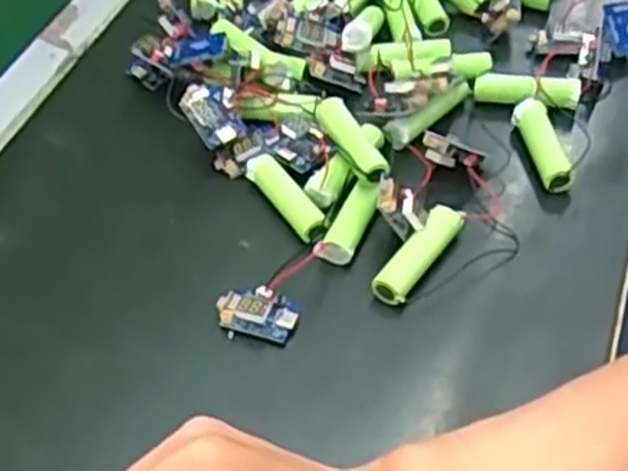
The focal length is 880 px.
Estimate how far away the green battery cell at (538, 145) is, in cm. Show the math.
Endpoints: (522, 101), (566, 191)
Actual size ~ 4.6 cm
Size in the image = sqrt((566 - 522)**2 + (191 - 101)**2) = 100 px
Depth = focal length * actual size / size in the image = 880 * 4.6 / 100 = 40.5 cm
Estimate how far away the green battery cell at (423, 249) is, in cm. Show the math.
Endpoints: (452, 209), (380, 301)
Actual size ~ 5.0 cm
Size in the image = sqrt((452 - 380)**2 + (301 - 209)**2) = 117 px
Depth = focal length * actual size / size in the image = 880 * 5.0 / 117 = 37.6 cm
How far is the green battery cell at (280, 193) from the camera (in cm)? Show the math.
Endpoints: (251, 158), (319, 233)
Actual size ~ 4.6 cm
Size in the image = sqrt((319 - 251)**2 + (233 - 158)**2) = 101 px
Depth = focal length * actual size / size in the image = 880 * 4.6 / 101 = 40.1 cm
